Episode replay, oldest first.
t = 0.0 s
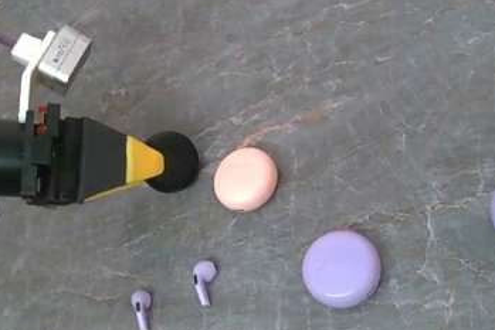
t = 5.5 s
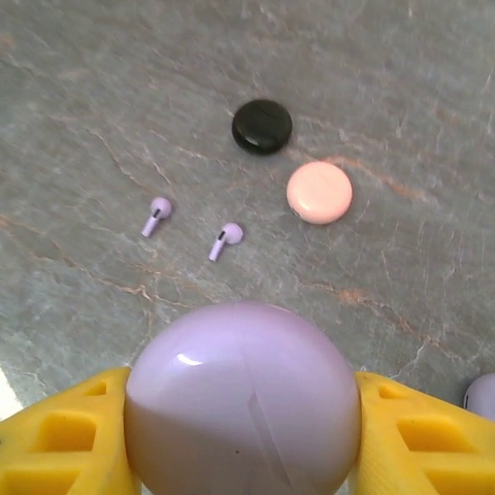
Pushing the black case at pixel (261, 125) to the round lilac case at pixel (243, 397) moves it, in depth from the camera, closer
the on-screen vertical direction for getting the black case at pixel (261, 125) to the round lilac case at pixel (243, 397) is down
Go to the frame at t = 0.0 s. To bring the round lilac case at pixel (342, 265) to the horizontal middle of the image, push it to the left.
